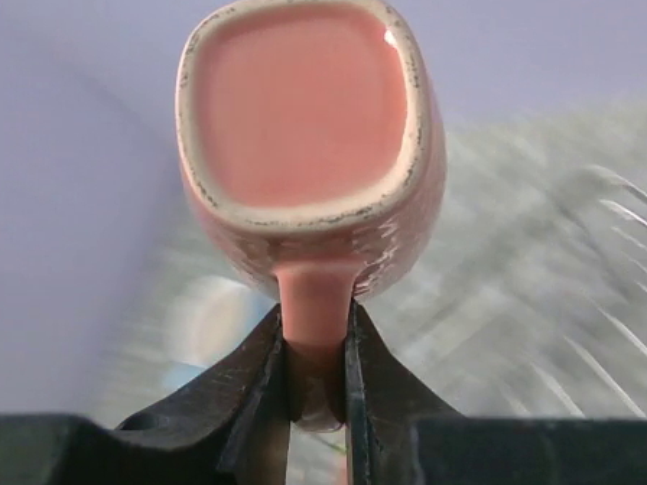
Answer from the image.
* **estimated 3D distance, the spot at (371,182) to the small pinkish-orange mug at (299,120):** 1.6 cm
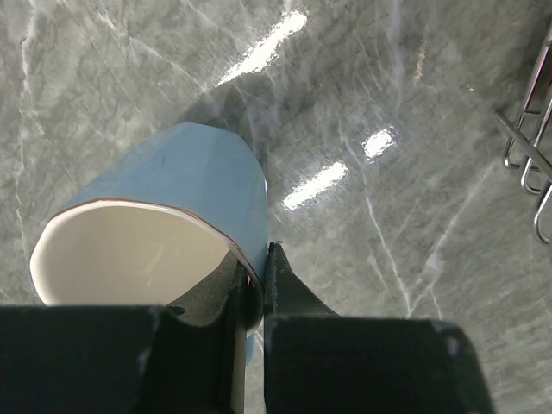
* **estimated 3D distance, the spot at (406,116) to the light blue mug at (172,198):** 15.4 cm
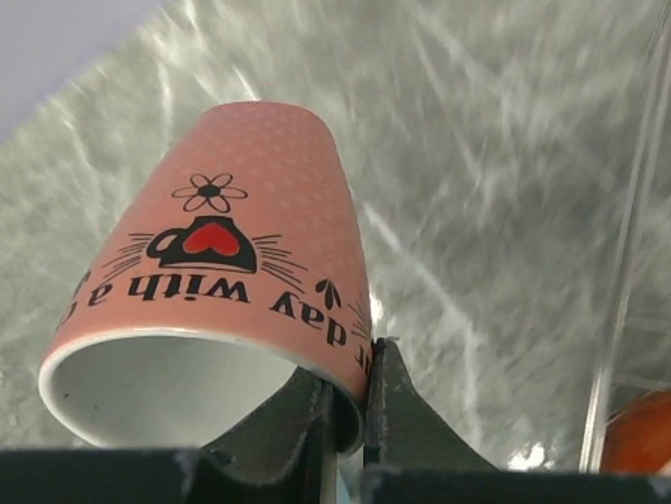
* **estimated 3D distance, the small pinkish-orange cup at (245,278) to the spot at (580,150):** 25.7 cm
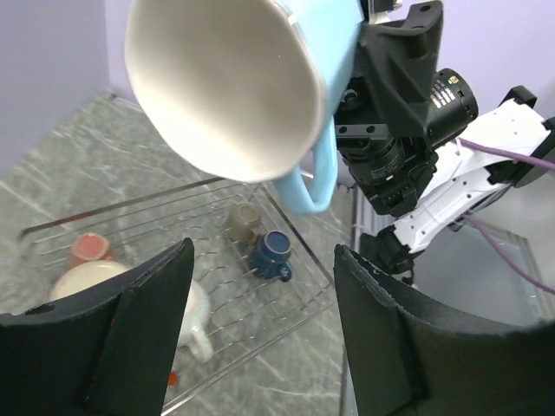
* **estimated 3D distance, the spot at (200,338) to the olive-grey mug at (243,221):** 23.5 cm
